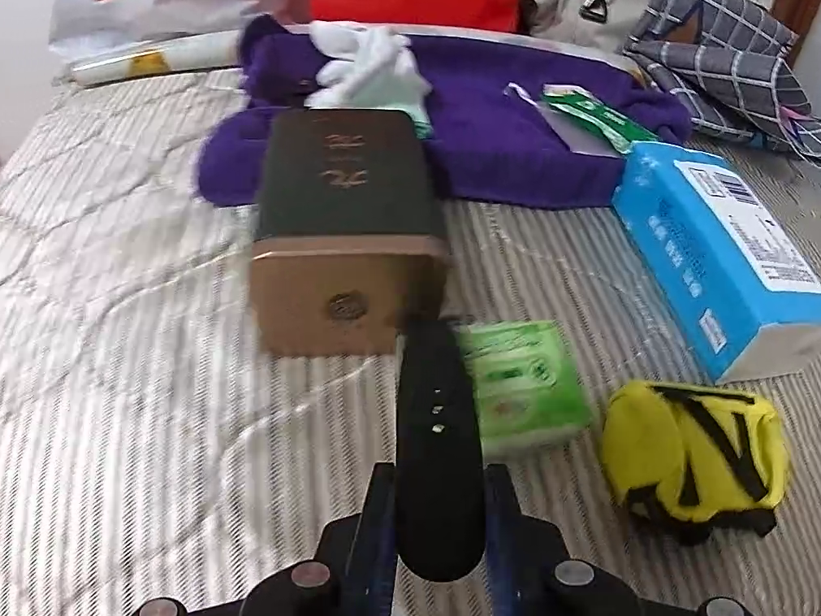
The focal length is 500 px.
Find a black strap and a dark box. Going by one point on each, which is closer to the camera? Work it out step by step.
Black strap: at (435, 454), depth: about 10.8 cm
Dark box: at (346, 227), depth: about 18.7 cm
Comparison: 10.8 < 18.7
Closer: black strap
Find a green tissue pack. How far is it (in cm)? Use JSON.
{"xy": [525, 385], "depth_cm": 20.5}
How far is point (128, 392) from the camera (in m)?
0.20
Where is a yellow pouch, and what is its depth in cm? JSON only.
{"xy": [695, 458], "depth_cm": 20.0}
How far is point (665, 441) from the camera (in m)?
0.19
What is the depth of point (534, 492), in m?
0.20
